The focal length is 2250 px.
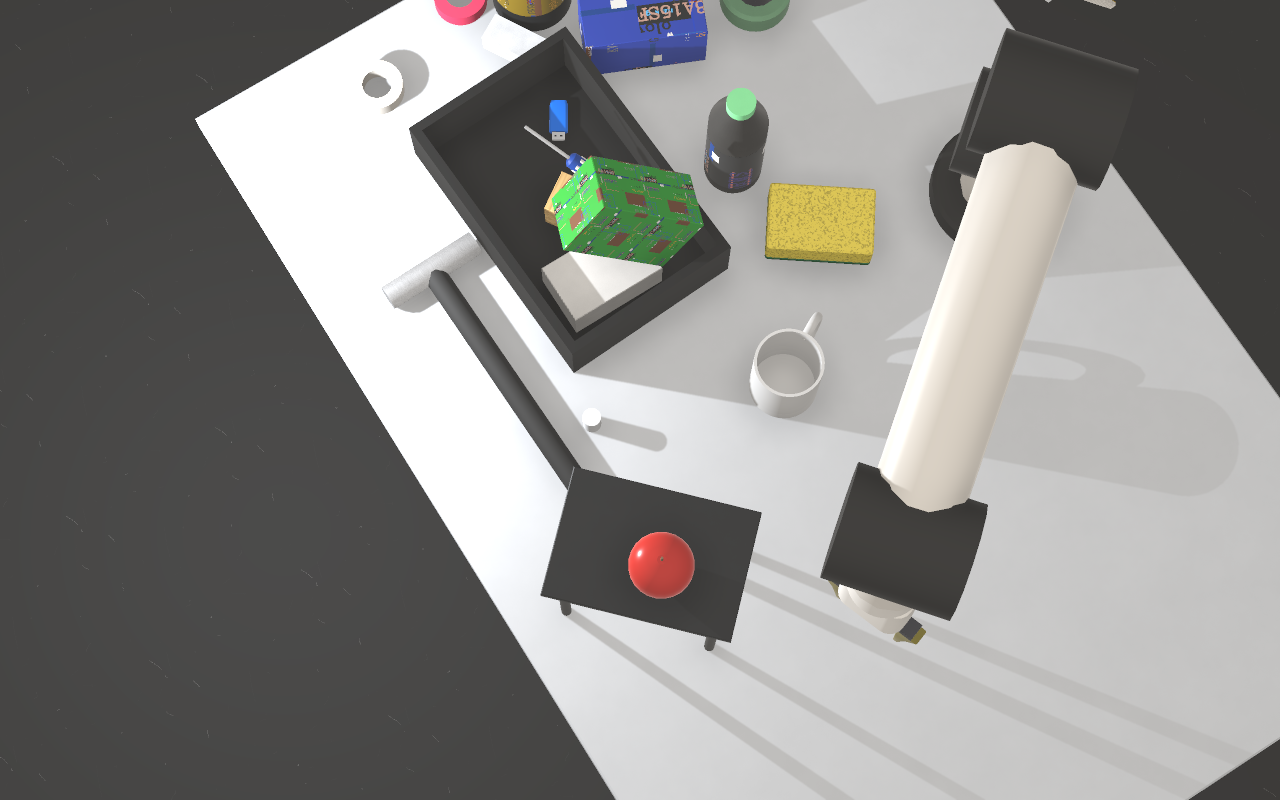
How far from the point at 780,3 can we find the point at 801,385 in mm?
421

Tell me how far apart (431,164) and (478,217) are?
86 millimetres

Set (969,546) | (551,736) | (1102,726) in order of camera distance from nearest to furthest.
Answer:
(969,546)
(1102,726)
(551,736)

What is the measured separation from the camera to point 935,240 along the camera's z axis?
7.907 feet

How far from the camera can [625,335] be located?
237.1cm

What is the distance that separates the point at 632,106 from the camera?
8.022ft

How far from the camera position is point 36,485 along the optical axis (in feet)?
10.31

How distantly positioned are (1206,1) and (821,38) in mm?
1095

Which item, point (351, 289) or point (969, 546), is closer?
point (969, 546)

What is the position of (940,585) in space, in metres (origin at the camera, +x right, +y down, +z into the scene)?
(0.254, 0.157, 1.906)

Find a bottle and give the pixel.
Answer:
[735,141]

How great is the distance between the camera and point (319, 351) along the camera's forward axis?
319.2cm

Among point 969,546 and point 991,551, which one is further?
point 991,551

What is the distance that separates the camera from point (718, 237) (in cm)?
233.0

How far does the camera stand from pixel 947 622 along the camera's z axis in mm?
2309

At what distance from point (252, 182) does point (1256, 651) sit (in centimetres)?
116.3

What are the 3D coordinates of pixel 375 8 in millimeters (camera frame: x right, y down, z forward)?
(-390, -577, 3321)

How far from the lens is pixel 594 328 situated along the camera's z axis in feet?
7.56
